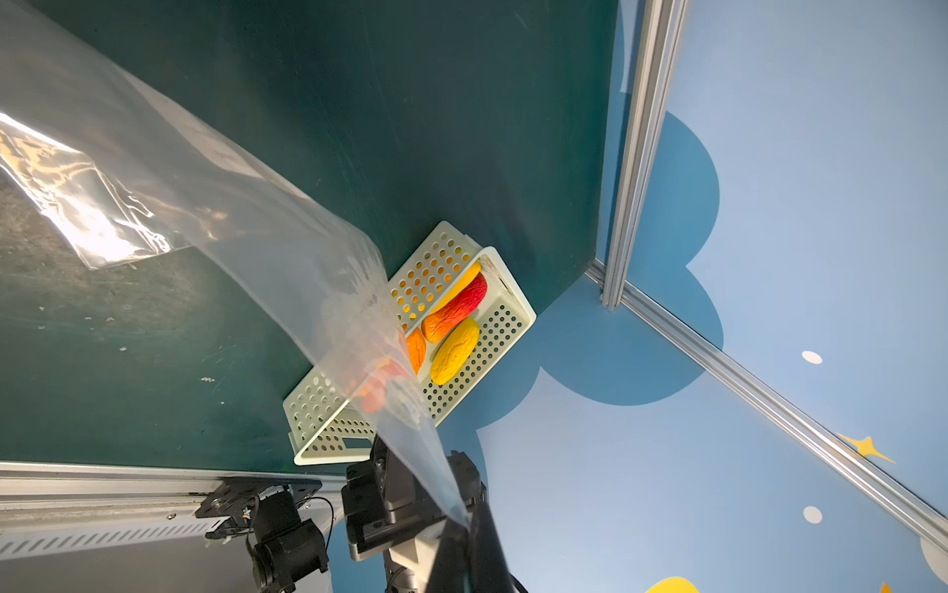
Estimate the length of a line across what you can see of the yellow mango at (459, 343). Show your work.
True size ≈ 11.9 cm
Endpoints: (433, 382), (475, 320)
Size in pixels = √((475 − 433)² + (382 − 320)²) = 75 px
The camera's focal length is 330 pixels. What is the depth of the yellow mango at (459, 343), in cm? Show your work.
Depth = focal length × true size / size in pixels = 330 × 11.9 / 75 = 52.4 cm
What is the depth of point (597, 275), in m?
0.755
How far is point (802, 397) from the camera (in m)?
0.565
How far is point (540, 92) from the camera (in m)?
0.376
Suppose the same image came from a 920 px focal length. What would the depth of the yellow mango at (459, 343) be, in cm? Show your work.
Depth = focal length × true size / size in pixels = 920 × 11.9 / 75 = 146.0 cm
